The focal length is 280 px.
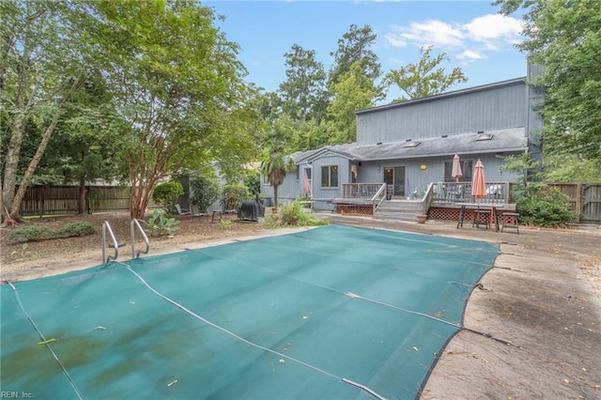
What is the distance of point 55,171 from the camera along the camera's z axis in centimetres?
1248

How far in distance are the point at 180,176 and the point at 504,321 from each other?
13.9m

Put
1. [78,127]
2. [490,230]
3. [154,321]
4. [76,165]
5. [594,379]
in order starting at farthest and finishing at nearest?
[76,165] → [490,230] → [78,127] → [154,321] → [594,379]

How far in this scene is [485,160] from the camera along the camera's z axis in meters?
13.2

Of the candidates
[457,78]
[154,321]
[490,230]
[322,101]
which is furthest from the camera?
[322,101]

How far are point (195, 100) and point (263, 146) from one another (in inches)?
221

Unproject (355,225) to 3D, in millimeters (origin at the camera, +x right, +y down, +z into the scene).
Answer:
(2050, 964, 10516)

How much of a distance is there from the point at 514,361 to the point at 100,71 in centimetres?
1089

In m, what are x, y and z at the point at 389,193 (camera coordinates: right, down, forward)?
(4.93, -0.34, 15.65)

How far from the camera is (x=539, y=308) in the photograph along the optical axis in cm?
354

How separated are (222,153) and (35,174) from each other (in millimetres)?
8938

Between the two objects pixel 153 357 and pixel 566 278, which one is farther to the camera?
pixel 566 278

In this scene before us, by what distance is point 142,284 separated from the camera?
13.3 ft

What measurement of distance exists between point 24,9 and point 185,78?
5.38m

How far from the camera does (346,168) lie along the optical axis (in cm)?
1605

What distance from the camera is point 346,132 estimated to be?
26562 millimetres

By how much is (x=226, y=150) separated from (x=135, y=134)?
2921 mm

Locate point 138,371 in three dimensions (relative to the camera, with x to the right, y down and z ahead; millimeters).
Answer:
(-1265, 1339, 2201)

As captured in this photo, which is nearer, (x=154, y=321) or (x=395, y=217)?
(x=154, y=321)

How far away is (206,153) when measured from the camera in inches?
422

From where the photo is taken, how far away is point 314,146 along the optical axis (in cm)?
2819

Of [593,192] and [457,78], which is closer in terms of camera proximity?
[593,192]

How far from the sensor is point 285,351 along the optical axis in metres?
2.48
